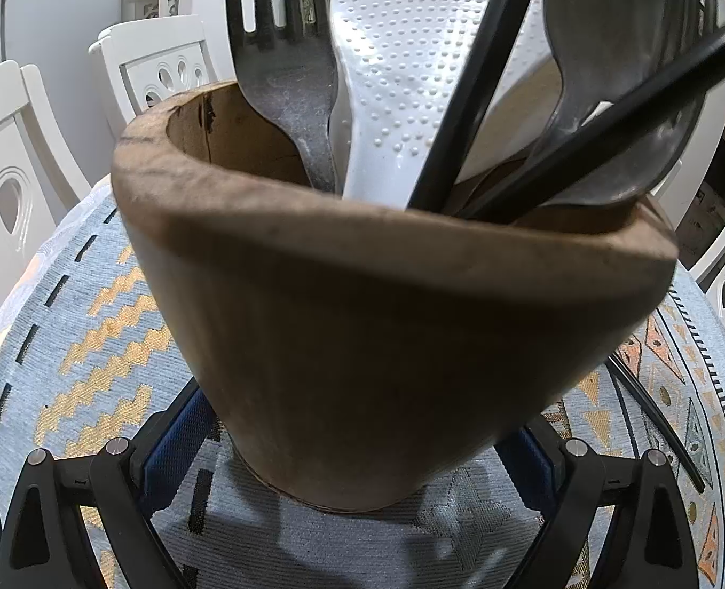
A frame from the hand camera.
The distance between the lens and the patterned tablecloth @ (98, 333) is 13.4 cm.
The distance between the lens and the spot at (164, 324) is 14.9 cm.
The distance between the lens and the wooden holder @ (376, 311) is 3.3 cm.
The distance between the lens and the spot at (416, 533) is 10.4 cm.
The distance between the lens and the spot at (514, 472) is 8.2 cm.
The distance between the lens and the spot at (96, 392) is 11.4 cm.
